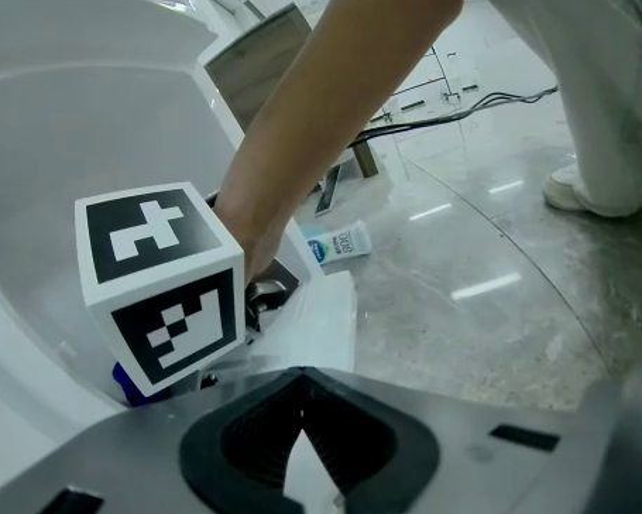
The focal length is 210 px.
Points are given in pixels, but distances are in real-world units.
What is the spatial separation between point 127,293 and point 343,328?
0.210 meters

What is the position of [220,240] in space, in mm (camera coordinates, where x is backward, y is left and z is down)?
(-87, 44, -7)

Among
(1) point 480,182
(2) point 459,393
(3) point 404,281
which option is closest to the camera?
(2) point 459,393

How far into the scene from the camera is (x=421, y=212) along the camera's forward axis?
453 millimetres

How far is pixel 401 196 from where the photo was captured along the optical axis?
0.562m

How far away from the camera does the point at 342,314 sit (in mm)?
250

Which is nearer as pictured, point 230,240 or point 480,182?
point 230,240

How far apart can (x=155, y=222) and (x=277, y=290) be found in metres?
0.124

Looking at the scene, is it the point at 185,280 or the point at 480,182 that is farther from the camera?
the point at 480,182

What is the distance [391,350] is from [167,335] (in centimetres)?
23.5

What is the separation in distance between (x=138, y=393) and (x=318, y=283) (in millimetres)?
243

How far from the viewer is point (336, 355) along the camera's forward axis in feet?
0.672

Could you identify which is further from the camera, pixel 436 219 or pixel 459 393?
pixel 436 219

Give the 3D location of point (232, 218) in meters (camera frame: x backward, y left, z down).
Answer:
(-0.123, 0.054, -0.024)

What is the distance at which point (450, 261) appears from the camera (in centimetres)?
30.5

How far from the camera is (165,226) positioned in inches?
3.10

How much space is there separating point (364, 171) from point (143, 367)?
894 mm

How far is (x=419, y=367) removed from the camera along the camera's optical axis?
205mm

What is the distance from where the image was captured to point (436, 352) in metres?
0.210

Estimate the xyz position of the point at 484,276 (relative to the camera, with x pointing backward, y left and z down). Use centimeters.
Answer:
(-25.6, -22.2, 2.4)

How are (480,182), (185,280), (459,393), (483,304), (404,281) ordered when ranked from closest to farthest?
1. (185,280)
2. (459,393)
3. (483,304)
4. (404,281)
5. (480,182)

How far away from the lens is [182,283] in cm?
7.1

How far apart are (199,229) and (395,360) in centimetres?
23.6
